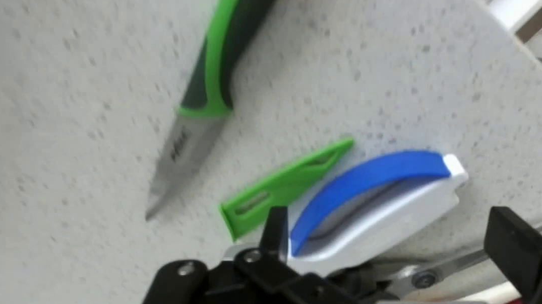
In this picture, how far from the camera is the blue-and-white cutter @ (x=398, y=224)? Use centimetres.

About 22.7cm.

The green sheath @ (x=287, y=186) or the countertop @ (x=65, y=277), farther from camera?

The countertop, by depth.

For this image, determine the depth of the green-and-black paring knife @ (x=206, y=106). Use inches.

I'd say 7.2in.

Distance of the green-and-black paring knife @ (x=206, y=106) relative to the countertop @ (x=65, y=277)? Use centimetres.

Roughly 18.1cm.

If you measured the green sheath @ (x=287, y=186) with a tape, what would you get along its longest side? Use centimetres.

It's about 9.6cm long.

